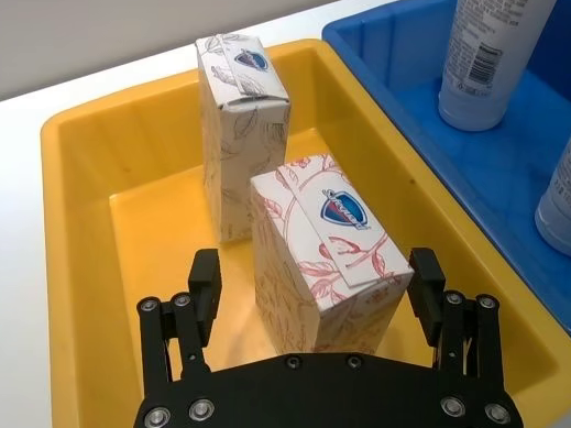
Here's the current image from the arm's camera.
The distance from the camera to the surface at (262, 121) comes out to 197 mm.
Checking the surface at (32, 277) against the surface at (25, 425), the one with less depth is the surface at (25, 425).
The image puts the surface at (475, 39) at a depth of 256 mm.
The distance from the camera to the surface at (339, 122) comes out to 270 mm.
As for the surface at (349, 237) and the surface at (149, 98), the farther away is the surface at (149, 98).
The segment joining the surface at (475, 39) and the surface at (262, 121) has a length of 153 mm.
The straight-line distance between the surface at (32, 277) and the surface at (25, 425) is 87 mm.
